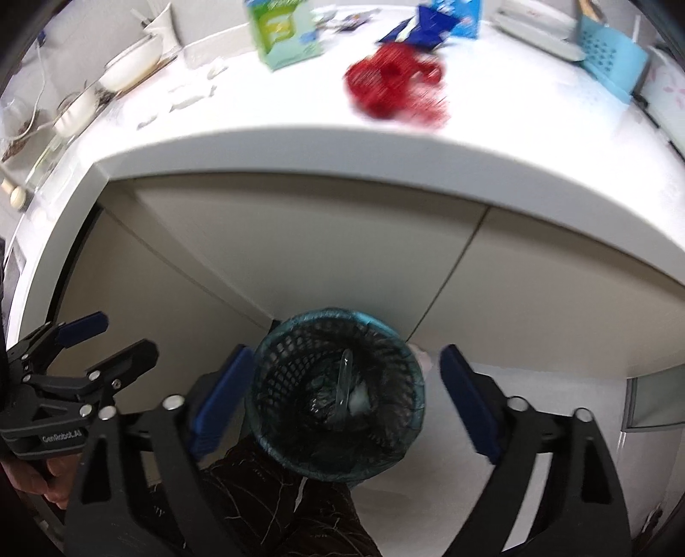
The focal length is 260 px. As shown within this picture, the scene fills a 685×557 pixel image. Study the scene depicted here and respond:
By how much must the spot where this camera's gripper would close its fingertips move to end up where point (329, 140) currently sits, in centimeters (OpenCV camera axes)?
(-1.2, -11.2, 0.1)

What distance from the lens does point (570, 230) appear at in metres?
0.15

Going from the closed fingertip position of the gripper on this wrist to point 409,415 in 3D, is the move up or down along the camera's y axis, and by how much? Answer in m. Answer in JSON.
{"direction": "down", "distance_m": 0.164}

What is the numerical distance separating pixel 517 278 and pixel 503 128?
0.565ft

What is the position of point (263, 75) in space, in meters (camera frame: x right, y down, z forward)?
(-0.072, -0.171, 0.164)

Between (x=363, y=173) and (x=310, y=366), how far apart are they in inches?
18.95

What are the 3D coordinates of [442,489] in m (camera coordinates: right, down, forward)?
(0.324, 0.728, 0.655)

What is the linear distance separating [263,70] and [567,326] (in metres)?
0.51

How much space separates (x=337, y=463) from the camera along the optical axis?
1.121ft

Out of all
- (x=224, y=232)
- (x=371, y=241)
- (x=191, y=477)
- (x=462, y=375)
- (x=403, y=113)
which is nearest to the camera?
(x=191, y=477)

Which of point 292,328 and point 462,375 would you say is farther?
point 292,328

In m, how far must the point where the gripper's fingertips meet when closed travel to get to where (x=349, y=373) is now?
0.47

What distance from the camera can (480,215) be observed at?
17.6cm

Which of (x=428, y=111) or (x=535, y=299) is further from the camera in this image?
(x=535, y=299)

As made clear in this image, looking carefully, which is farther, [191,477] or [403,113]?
[403,113]

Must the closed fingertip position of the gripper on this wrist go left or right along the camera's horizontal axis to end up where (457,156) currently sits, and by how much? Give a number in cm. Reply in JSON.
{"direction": "right", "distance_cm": 5.4}

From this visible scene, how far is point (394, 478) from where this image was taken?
0.69 meters

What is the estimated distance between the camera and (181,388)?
0.45 meters

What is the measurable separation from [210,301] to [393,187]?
0.49 m

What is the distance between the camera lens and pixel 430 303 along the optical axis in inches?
14.38

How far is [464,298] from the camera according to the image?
1.035 ft

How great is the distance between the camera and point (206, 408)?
0.219 feet

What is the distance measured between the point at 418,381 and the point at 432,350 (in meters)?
0.33

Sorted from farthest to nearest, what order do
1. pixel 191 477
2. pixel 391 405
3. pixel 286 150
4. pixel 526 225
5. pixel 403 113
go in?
1. pixel 391 405
2. pixel 526 225
3. pixel 286 150
4. pixel 403 113
5. pixel 191 477

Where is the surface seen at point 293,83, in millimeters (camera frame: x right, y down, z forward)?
(-39, -140, 148)

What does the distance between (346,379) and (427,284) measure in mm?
356

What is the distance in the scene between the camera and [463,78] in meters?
0.14
